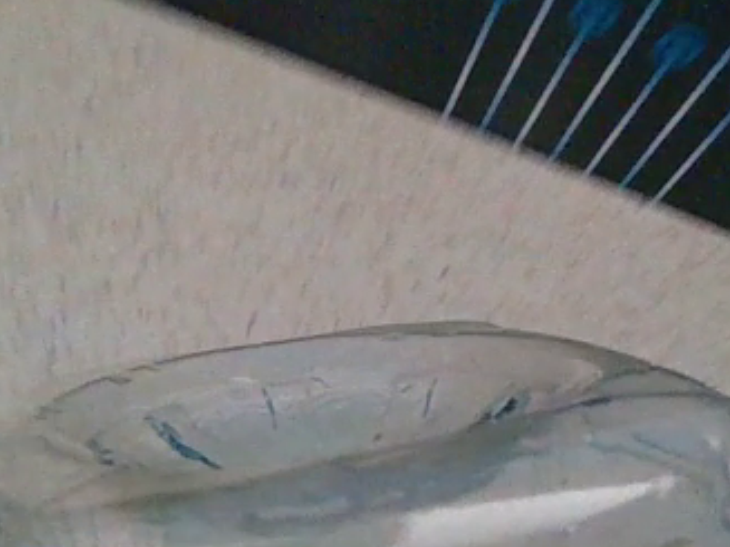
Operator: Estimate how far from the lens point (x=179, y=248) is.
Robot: 35.7 cm
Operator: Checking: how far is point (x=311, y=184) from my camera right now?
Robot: 38.6 cm
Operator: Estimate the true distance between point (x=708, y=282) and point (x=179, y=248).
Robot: 24.4 cm
